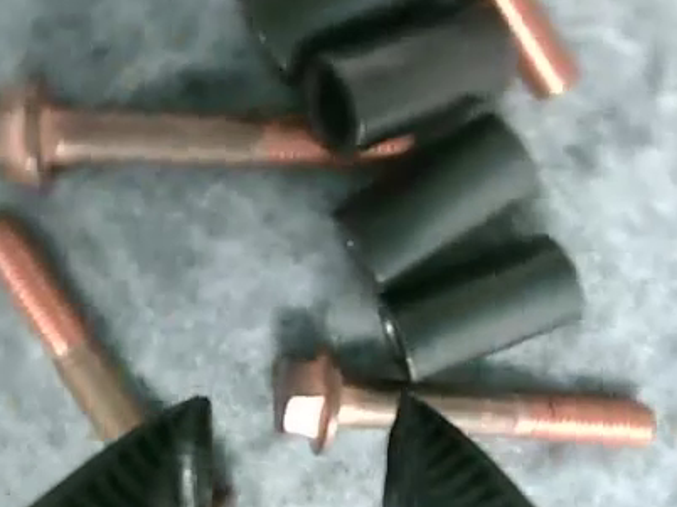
**Question:** From where this photo was taken, how far away is the copper bolt near column 317, row 405? In inches, please.
**Answer:** 5.3in

**Question:** Determine the length of the black cylindrical metal sleeve near column 460, row 322. In inches, please.
**Answer:** 1.3in

